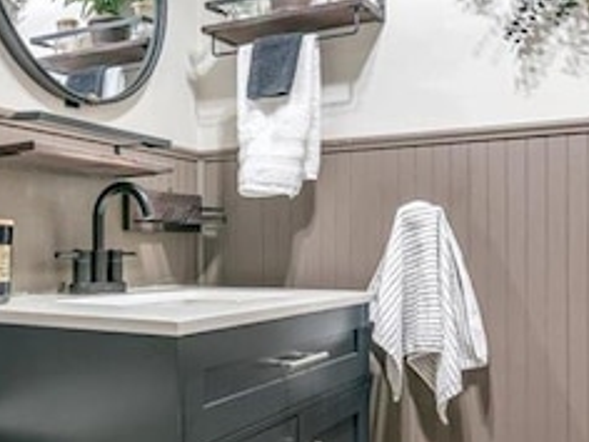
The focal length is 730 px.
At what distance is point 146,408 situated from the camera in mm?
1052

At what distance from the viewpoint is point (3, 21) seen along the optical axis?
1.53m

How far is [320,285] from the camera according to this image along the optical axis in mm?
2059

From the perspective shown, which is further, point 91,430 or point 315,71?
point 315,71

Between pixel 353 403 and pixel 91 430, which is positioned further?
pixel 353 403

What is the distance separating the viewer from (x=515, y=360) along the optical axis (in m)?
1.85

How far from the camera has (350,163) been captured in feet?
6.75

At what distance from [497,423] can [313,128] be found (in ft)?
2.90

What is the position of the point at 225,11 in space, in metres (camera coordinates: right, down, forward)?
(-0.20, -0.59, 2.08)

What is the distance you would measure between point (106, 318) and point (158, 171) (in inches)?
31.6

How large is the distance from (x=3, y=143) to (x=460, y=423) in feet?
4.23

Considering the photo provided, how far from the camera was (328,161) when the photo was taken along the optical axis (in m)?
2.08

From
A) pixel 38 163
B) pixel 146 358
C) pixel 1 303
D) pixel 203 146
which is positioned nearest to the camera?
pixel 146 358

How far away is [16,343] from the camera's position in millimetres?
1166

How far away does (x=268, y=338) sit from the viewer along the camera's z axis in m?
1.30

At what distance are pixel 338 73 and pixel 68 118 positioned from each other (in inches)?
31.4

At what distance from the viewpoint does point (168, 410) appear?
104 centimetres

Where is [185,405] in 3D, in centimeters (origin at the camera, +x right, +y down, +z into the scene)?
(-16, 27, 105)

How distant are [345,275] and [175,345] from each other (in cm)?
104

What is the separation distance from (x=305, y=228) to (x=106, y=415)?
1092 mm

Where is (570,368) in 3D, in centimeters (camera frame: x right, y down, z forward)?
(64, 35, 181)

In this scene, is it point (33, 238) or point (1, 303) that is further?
point (33, 238)

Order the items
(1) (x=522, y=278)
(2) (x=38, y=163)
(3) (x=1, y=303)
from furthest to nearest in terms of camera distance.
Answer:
(1) (x=522, y=278), (2) (x=38, y=163), (3) (x=1, y=303)
